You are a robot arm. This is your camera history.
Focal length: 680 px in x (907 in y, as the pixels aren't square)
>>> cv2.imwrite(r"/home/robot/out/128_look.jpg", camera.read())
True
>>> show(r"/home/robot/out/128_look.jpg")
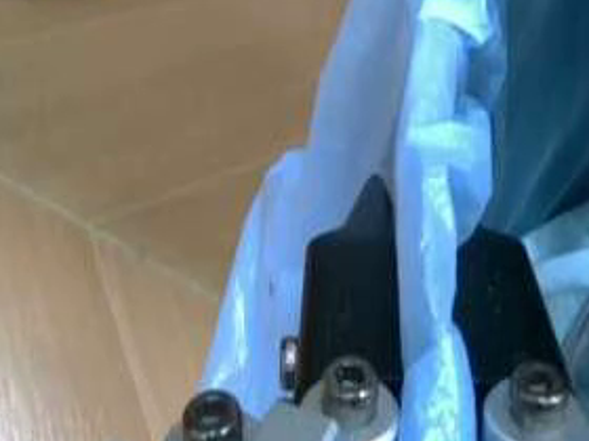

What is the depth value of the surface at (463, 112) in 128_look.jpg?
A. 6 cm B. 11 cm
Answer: B
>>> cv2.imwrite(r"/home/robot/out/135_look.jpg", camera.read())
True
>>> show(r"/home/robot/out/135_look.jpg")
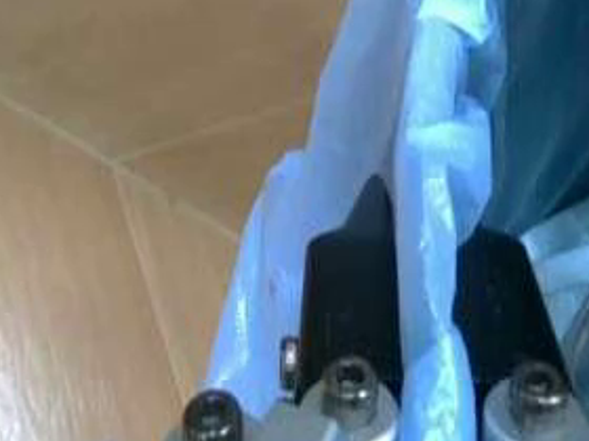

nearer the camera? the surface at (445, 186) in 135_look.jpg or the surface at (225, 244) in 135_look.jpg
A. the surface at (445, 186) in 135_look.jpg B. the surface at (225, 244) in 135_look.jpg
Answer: A
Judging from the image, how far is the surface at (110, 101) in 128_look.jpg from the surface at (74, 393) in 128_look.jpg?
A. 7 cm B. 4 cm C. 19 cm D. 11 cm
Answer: C
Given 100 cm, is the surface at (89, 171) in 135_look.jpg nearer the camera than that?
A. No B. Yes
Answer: B
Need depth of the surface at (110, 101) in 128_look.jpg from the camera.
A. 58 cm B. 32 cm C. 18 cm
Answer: A
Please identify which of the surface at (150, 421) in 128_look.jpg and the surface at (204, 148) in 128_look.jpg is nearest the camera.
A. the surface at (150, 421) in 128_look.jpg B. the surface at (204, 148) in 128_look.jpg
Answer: A
